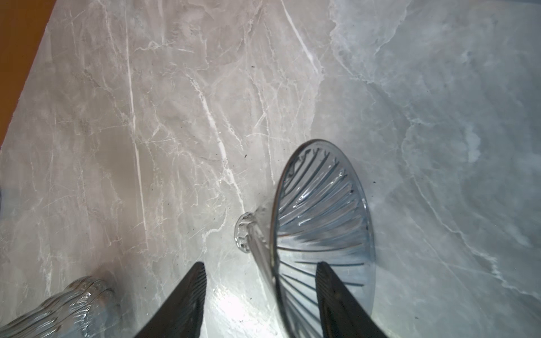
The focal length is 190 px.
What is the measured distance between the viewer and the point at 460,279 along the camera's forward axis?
12.5 centimetres

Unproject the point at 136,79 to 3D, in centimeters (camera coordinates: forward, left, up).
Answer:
(27.4, 18.5, 11.5)

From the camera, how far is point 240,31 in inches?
8.52

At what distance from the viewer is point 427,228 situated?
135 millimetres

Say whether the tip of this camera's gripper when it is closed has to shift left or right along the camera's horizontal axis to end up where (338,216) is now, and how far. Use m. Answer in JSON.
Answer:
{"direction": "right", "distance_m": 0.062}

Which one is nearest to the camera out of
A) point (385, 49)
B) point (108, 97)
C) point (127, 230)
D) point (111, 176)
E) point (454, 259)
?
point (454, 259)

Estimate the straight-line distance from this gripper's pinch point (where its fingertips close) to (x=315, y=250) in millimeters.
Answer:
79

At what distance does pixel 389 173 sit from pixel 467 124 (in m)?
0.06

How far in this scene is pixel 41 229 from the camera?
319 mm

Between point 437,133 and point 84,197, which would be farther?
point 84,197

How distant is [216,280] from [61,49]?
0.51 m

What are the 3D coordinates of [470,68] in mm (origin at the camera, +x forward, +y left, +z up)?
(137, -149, 64)

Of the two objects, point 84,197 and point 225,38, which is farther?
point 84,197

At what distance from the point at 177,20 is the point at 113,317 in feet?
1.15

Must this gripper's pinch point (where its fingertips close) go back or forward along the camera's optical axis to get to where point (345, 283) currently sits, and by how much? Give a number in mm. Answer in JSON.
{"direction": "forward", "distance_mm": 54}

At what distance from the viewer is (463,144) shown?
133 mm

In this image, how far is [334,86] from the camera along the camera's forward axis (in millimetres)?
171

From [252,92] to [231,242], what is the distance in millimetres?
146

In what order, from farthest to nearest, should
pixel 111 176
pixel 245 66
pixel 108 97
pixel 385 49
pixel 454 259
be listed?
pixel 108 97
pixel 111 176
pixel 245 66
pixel 385 49
pixel 454 259

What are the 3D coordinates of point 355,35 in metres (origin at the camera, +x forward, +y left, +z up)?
(0.169, -0.082, 0.108)

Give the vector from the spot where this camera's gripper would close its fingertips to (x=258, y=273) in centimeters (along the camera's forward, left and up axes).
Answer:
(8.1, 0.4, -4.5)

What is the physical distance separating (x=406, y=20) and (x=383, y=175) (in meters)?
0.12

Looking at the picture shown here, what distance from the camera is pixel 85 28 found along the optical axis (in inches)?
13.65

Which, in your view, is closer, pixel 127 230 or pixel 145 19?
pixel 127 230

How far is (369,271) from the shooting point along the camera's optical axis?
0.472ft

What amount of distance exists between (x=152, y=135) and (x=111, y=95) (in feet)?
0.39

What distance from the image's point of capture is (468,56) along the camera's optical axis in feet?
0.45
